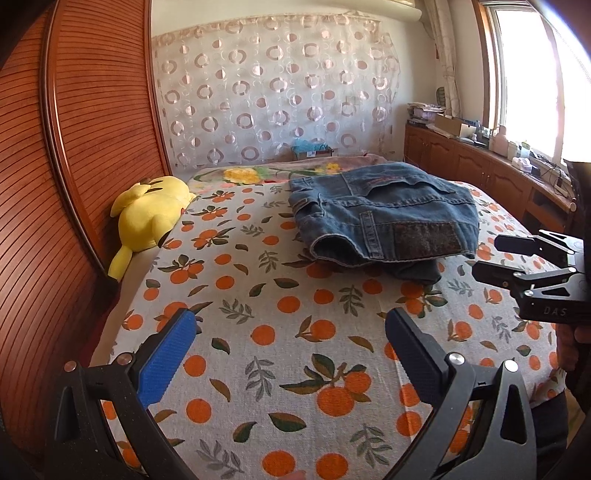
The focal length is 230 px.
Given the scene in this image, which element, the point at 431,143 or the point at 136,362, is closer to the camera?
the point at 136,362

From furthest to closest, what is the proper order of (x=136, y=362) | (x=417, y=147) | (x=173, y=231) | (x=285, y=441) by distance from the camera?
(x=417, y=147) > (x=173, y=231) > (x=285, y=441) > (x=136, y=362)

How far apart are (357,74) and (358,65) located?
0.308 feet

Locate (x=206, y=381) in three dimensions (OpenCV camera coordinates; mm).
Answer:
(-65, 102, 146)

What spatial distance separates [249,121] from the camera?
173.2 centimetres

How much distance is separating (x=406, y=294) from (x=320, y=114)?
6.564 feet

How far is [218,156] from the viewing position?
1.88m

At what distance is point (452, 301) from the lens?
182 mm

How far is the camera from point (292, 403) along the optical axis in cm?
13.2

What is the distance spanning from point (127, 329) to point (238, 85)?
78.70 inches

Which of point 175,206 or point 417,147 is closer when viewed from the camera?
point 175,206

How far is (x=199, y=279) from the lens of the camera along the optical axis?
0.783ft

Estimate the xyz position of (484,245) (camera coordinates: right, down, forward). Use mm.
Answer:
(282, -5, 243)

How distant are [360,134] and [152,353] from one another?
2215 millimetres

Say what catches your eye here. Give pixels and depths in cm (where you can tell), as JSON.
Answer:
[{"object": "bed", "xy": [280, 332], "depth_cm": 18.1}, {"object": "patterned curtain", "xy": [273, 99], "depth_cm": 164.1}, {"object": "yellow plush toy", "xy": [148, 214], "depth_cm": 56.4}, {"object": "wooden wardrobe", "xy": [74, 147]}, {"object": "wooden cabinet", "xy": [480, 162]}]

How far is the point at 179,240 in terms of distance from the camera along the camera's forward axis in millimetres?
303

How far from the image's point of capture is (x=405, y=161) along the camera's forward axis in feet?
6.60

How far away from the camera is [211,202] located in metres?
0.39
